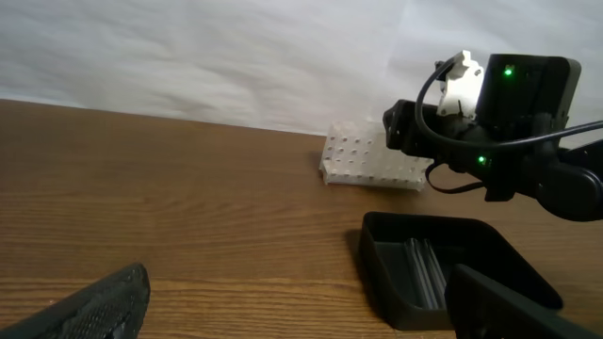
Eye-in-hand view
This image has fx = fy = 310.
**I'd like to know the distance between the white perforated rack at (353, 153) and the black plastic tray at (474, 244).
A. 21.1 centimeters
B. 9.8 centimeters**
A.

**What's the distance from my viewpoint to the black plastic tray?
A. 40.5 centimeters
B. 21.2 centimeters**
A.

